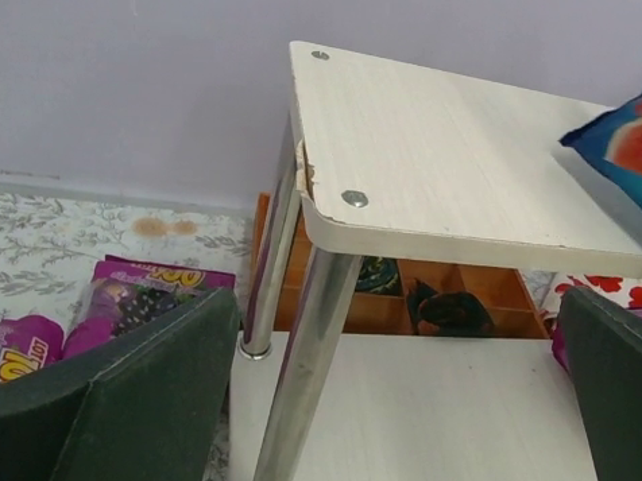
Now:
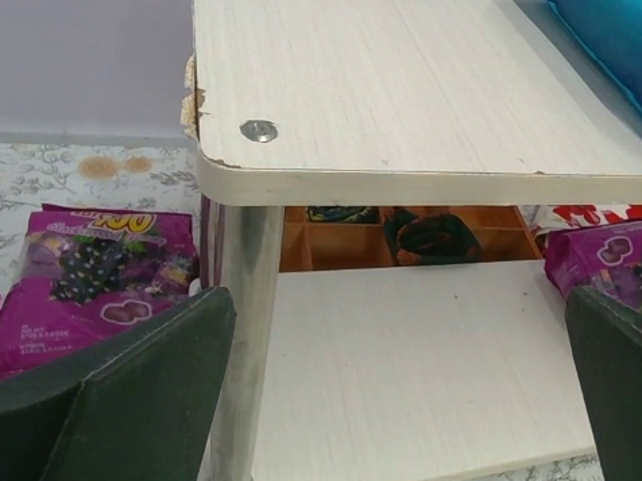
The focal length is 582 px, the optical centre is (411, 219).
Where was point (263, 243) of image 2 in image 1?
[345, 285]
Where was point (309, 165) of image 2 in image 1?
[393, 226]
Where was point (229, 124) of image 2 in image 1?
[334, 192]
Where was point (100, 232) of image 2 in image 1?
[156, 283]
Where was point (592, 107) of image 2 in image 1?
[603, 200]
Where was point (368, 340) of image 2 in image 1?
[390, 399]
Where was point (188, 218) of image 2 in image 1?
[232, 277]
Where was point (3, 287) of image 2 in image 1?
[65, 325]
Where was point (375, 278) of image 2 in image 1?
[398, 344]
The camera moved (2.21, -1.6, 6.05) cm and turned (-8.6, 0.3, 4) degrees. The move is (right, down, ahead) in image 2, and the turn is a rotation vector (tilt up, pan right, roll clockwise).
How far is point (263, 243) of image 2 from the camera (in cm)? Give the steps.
Same point in image 1: (345, 285)
Lens distortion: small
With the camera's turn undone = (345, 285) rotated by (8.6, -0.3, -4) degrees = (344, 202)
Shift in x = 344 - 263 = 81 px
Pixels from centre = 344 - 411 = -67 px
Depth = (focal length * move right - pixels from centre * move ahead) / shift = (582 * 2.21 - (-67) * 6.05) / 81 = (1286.22 - (-405.35)) / 81 = 1691.57 / 81 = 20.9 cm
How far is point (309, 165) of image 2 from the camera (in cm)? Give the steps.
Same point in image 1: (393, 226)
Lens distortion: small
With the camera's turn undone = (393, 226) rotated by (8.6, -0.3, -4) degrees = (387, 140)
Shift in x = 387 - 309 = 78 px
Pixels from centre = 387 - 411 = -24 px
Depth = (focal length * move right - pixels from centre * move ahead) / shift = (582 * 2.21 - (-24) * 6.05) / 78 = (1286.22 - (-145.2)) / 78 = 1431.42 / 78 = 18.4 cm
